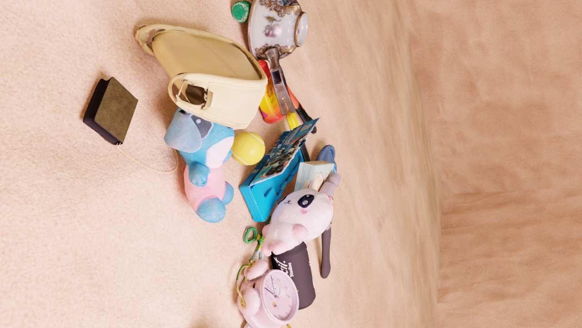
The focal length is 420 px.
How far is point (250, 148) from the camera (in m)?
0.78
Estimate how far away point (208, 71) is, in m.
0.58
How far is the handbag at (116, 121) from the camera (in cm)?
60.4
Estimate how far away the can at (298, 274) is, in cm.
90.7
